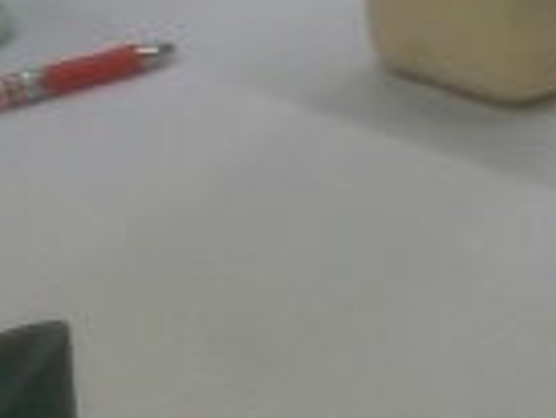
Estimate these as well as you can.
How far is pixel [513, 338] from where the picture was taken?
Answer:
229 millimeters
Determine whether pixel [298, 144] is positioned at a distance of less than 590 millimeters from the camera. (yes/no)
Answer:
Yes
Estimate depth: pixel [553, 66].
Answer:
306 millimeters
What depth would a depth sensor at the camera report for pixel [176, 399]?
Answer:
225 millimeters
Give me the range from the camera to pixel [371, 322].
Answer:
240 millimeters
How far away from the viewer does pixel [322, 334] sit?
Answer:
239 millimeters
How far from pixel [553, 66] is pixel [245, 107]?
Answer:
114 millimeters
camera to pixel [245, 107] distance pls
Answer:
344 millimeters
